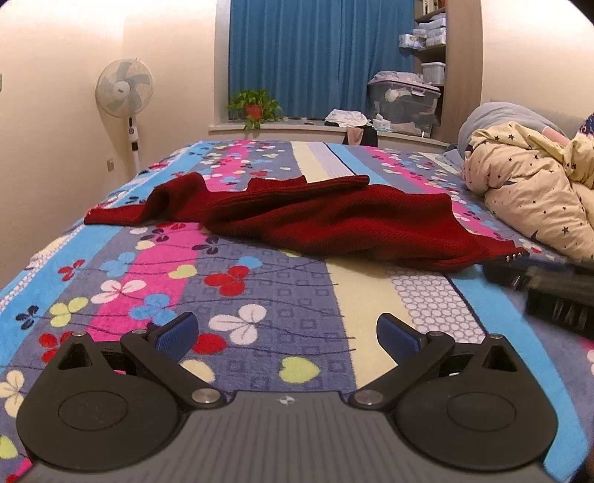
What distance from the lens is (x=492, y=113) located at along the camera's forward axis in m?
0.800

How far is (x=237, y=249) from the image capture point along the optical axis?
464mm

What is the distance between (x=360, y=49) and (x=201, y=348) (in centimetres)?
283.7

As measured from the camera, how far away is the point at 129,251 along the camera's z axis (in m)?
0.441

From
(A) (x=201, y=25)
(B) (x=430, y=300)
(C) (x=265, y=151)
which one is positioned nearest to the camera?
(B) (x=430, y=300)

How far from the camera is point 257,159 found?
1.079 m

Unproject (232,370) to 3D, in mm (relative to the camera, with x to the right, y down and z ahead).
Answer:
(-57, 123, 255)

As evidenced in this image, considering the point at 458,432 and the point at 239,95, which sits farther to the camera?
the point at 239,95

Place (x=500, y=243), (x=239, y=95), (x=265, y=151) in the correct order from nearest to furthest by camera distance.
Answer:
(x=500, y=243) → (x=265, y=151) → (x=239, y=95)

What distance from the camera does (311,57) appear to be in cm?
214.9

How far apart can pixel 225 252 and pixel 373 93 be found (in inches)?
95.23

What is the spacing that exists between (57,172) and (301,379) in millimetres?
1750

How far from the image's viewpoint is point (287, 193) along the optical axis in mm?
467

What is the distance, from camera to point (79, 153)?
4.376 ft

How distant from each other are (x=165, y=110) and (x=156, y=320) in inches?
78.72

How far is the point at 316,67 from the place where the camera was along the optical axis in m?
2.196

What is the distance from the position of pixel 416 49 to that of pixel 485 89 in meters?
0.823

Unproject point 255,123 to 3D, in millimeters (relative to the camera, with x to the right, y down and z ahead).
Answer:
(-246, -928, 1894)

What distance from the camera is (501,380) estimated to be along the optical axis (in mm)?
53

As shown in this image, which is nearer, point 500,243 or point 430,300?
point 430,300

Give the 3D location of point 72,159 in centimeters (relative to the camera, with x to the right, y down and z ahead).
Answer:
(-136.1, -56.0, 127.8)

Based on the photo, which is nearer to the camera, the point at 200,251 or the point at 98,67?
the point at 200,251

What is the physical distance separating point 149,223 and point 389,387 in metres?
0.590
